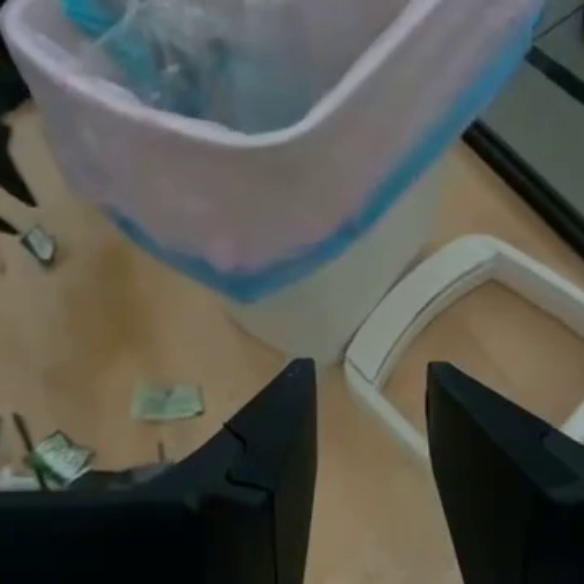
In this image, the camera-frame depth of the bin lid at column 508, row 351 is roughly 44.0 centimetres.
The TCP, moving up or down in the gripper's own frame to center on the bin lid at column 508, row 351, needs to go 14.4 centimetres down.
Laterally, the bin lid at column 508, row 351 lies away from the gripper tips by 15.2 centimetres right.
